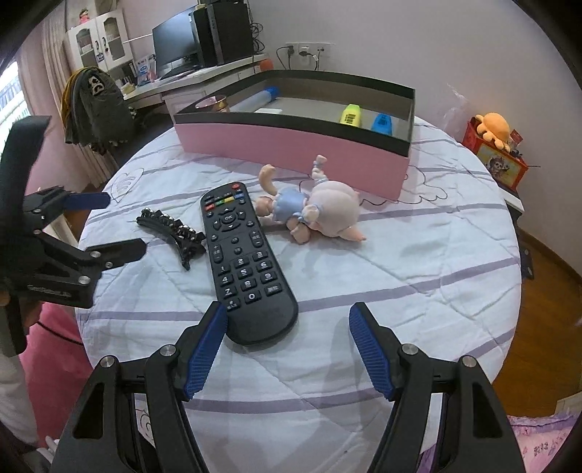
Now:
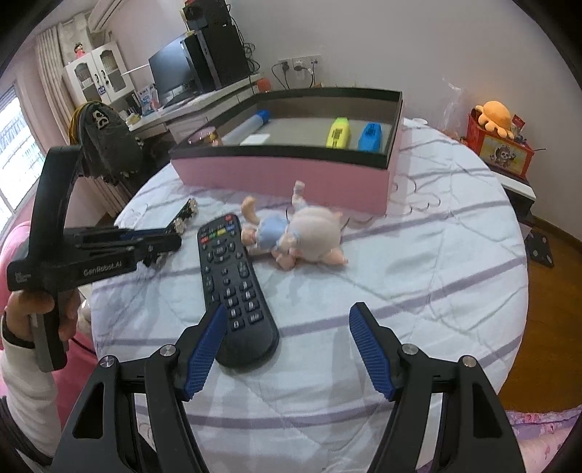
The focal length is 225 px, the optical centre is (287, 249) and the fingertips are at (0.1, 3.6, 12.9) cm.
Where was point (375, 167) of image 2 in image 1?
[394, 152]
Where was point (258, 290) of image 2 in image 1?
[274, 261]
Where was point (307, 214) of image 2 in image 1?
[330, 187]
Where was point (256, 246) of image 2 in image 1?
[271, 216]
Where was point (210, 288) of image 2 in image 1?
[218, 257]
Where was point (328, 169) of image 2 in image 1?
[348, 147]
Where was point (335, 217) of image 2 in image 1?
[356, 195]
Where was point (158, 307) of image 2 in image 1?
[154, 277]
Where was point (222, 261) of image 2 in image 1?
[231, 229]
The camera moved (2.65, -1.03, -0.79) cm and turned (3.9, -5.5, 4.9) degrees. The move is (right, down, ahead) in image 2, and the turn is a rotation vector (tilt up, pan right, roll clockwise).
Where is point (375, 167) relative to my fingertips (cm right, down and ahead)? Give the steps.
In image 1: (394, 152)
Lens distortion: too large to triangulate
Estimated depth: about 15.1 cm
Right of the camera: about 6.6 cm
Down from the camera: about -6.2 cm
Offset = (right, down, depth) - fingertips = (6.6, -6.2, 15.1) - (0.1, 3.6, 12.9) = (6.5, -9.8, 2.2) cm
Is that point where the fingertips would close? no
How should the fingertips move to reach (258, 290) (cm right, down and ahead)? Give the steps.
In image 1: (274, 261)
Lens distortion: small
Without the rotation = (274, 261) rotated by (-3.9, 5.5, -4.9) degrees = (297, 277)
Shift in x = 297 - 258 = 39 px
Pixels from centre = 297 - 287 = 10 px
Depth = (focal length * move right - pixels from centre * move ahead) / shift = (225 * 2.65 - 10 * (-0.79)) / 39 = (596.25 - (-7.9)) / 39 = 604.15 / 39 = 15.5 cm
Right of the camera = (x - centre x) * depth / focal length = (258 - 287) * 15.5 / 225 = -2.0 cm
Down from the camera = (y - centre y) * depth / focal length = (290 - 249) * 15.5 / 225 = 2.8 cm
Offset = (right, down, depth) - fingertips = (-2.0, 2.8, 15.5) - (0.1, 3.6, 12.9) = (-2.1, -0.8, 2.6) cm
Is that point where the fingertips would close? no
